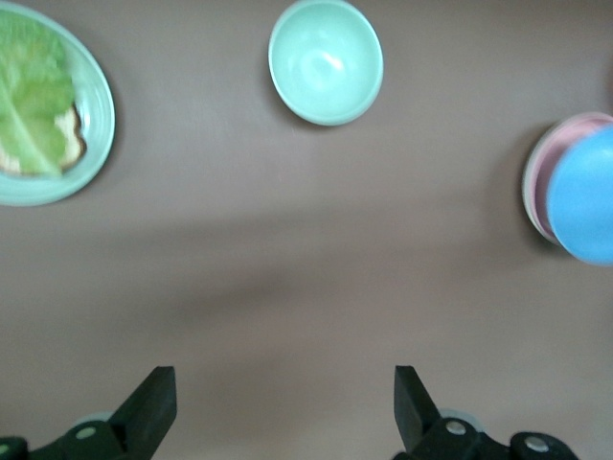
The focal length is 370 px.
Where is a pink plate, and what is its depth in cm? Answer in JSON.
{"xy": [546, 172], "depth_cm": 54.1}
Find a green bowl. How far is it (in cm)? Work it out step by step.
Location: (326, 59)
Edges: (268, 63), (383, 63)
Span in pixels = 383 - 268 = 115 px
Real span ~ 13.6 cm
Depth = focal length * real span / span in pixels = 370 * 13.6 / 115 = 43.8 cm
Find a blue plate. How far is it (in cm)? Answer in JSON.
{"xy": [586, 197], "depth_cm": 49.3}
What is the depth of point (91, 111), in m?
0.415
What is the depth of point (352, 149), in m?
0.498
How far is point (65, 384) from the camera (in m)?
0.469
